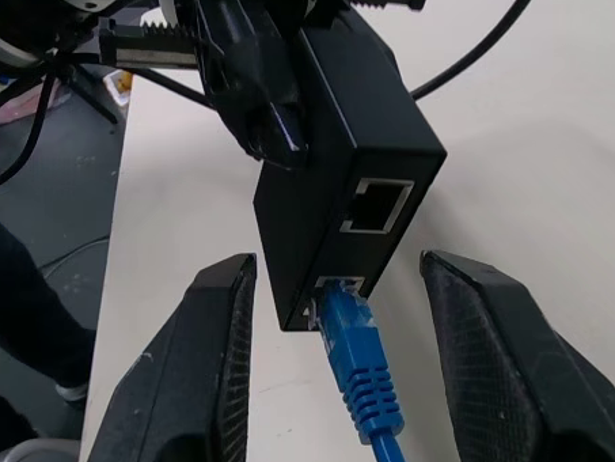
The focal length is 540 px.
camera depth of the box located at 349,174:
101 mm.
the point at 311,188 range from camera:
116 mm.
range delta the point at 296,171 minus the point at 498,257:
-117 mm.
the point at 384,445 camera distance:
101 mm.
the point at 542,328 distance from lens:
71 mm.
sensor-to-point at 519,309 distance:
74 mm.
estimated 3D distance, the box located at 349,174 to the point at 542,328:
44 mm.
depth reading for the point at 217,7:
132 mm.
